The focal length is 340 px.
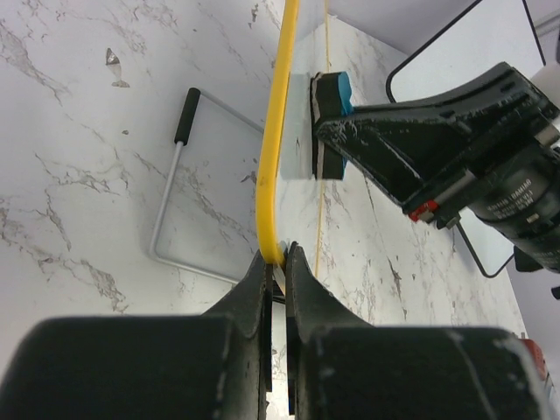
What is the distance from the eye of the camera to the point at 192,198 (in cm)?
26.6

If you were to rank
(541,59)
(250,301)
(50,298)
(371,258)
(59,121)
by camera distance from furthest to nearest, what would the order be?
(541,59)
(371,258)
(59,121)
(50,298)
(250,301)

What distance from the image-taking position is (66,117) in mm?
218

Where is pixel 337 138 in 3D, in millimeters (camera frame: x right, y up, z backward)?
(34, 48, -227)

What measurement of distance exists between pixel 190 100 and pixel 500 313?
28.75 inches

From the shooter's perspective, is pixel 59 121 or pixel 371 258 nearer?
pixel 59 121

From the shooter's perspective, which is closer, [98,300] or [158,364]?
[158,364]

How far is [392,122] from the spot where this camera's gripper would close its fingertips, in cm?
12.0

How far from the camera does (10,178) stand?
18.9 centimetres

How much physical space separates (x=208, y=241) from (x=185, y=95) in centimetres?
12.4

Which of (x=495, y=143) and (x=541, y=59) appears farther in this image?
(x=541, y=59)

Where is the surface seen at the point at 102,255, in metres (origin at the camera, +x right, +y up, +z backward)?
(-0.113, -0.027, -0.212)

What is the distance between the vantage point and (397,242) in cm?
47.1

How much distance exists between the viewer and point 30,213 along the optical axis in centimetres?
19.1

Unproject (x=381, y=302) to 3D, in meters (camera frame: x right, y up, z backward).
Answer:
(0.115, -0.109, -0.409)

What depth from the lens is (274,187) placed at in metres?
0.11

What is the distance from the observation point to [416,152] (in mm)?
220

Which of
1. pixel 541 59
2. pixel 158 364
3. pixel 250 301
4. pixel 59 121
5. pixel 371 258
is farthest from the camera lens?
pixel 541 59

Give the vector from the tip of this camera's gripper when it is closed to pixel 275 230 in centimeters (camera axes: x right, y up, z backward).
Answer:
(-0.2, 1.2, 3.6)

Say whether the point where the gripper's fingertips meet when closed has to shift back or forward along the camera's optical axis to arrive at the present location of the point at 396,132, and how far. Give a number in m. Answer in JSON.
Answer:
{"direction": "forward", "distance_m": 0.069}

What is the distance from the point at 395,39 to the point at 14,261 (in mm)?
664

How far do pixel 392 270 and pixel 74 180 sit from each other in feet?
1.21

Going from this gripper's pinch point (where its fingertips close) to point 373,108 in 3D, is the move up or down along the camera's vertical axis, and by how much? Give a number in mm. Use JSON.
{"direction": "up", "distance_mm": 87}

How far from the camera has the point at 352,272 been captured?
383mm

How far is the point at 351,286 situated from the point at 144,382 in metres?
0.36

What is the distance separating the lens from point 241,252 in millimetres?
286

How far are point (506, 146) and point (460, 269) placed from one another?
46.7cm
